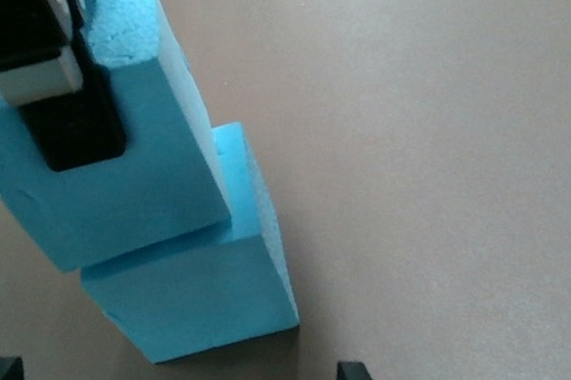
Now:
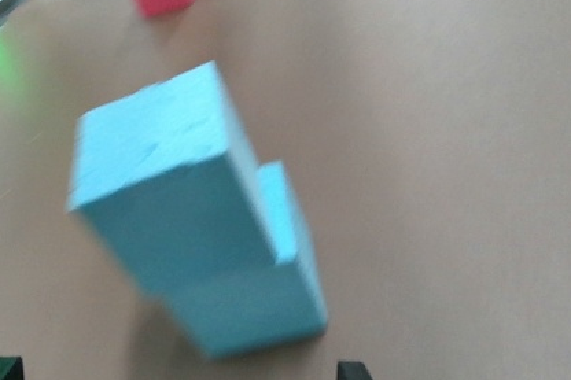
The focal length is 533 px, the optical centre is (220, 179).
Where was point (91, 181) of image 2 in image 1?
moved
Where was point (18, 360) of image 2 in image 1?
on the gripper
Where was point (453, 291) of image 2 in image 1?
[458, 296]
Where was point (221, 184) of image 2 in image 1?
moved
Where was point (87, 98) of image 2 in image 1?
out of view
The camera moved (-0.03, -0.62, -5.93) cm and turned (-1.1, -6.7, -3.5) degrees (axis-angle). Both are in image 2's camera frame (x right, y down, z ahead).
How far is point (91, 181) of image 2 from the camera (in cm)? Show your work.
Match in image 1: it moved, so can't triangulate
Depth ≈ 18.4 cm
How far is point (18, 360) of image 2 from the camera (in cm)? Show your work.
Match in image 1: it moves with the camera, so can't triangulate
Depth ≈ 14.8 cm
